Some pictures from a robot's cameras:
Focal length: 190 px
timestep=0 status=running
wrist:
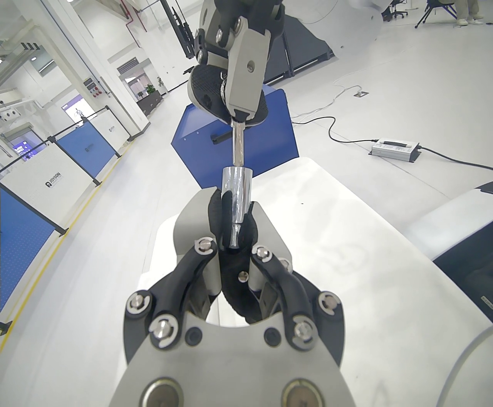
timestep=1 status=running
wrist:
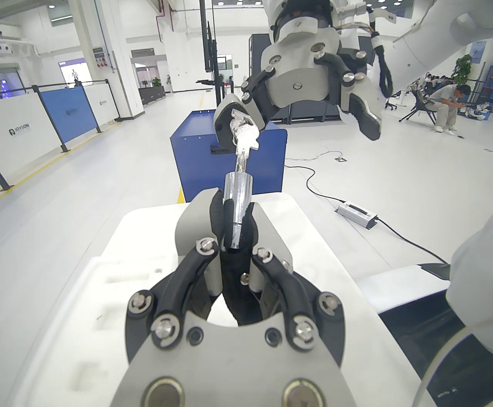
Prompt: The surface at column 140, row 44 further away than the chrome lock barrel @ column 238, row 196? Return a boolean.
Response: True

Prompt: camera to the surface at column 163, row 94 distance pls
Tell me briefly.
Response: Close to 22.1 feet.

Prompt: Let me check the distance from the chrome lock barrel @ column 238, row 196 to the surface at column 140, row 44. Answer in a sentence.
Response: The distance is about 26.1 feet.

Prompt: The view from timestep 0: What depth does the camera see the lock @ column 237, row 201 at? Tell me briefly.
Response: About 0.4 feet from the camera.

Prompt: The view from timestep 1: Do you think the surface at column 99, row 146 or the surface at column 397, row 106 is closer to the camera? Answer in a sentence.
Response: The surface at column 99, row 146 is in front.

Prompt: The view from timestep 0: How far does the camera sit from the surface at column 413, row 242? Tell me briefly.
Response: Somewhere near 1.8 feet.

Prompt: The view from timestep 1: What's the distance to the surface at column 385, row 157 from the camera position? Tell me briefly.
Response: Somewhere near 8.0 feet.

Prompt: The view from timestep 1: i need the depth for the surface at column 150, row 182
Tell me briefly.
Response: About 7.1 feet.

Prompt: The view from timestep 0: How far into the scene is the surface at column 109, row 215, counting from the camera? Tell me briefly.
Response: 8.2 feet or so.

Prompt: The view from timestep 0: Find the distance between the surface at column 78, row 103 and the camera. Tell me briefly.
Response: 15.7 feet.

